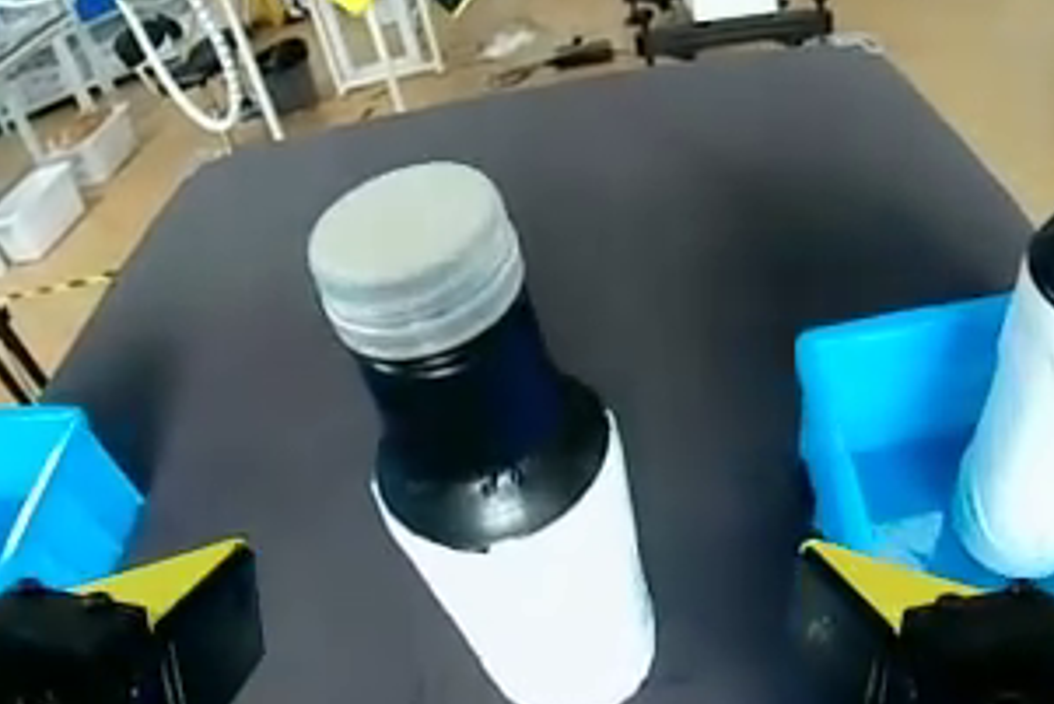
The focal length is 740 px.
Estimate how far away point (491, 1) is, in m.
3.441
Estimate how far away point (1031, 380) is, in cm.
19.2
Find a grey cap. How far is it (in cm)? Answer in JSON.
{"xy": [414, 257], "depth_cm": 13.0}
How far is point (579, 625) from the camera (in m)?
0.195
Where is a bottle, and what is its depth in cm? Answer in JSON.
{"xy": [502, 478], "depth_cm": 15.8}
